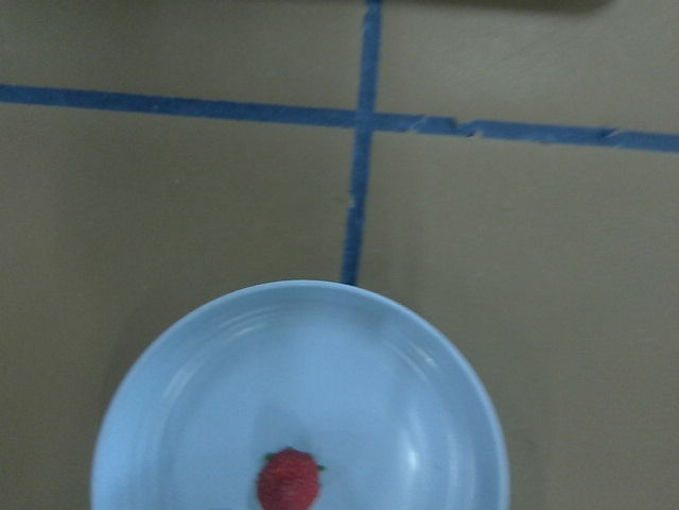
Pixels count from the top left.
Input: camera to the spot at pixel (331, 51) distance pls
Output: around 26.4cm
Input: From the spot at pixel (15, 350), how far is the spot at pixel (169, 158)?
Output: around 13.2cm
Input: Tell me the distance between the spot at pixel (408, 396) and the spot at pixel (331, 51).
Output: around 18.8cm
Input: distance from camera to the spot at pixel (232, 112)?
Output: around 26.4cm
Input: distance from camera to the spot at pixel (243, 370)?
Output: around 25.5cm
Input: How far away does the spot at pixel (175, 237) sit from the point where this was shot?
Output: around 26.3cm
Input: Based on this photo, what's the distance between the spot at pixel (243, 370) and the spot at pixel (175, 237)?
Output: around 7.9cm
Input: Where along the depth axis is the spot at pixel (408, 396), counting from the camera?
Output: around 25.6cm
